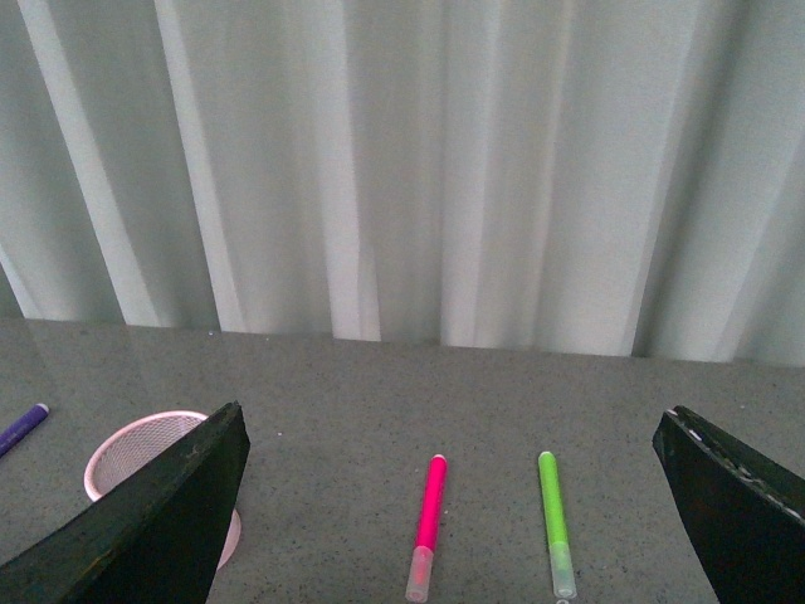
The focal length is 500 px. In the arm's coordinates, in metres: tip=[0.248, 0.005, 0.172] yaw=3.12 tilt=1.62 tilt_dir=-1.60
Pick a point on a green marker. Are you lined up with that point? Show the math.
Green marker: at (555, 521)
Spot straight below the gripper: below the image
Gap right in the image: about 0.108 m
Gap up in the image: about 0.201 m
Image right, in the arm's axes = (cos(yaw), sin(yaw)) = (cos(3.12), sin(3.12)) = (-1.000, 0.022)
Image up, in the arm's axes = (-sin(yaw), cos(yaw)) = (-0.022, -1.000)
Move = gap right * image right + gap up * image up = 0.108 * (-1.000, 0.022) + 0.201 * (-0.022, -1.000) = (-0.112, -0.199) m
New position = tip + move = (0.248, 0.005) + (-0.112, -0.199) = (0.136, -0.194) m
Length of the move = sqrt((-0.112)^2 + (-0.199)^2) = 0.228 m
Lined up (within 0.02 m)? 0.228 >= 0.02, so no
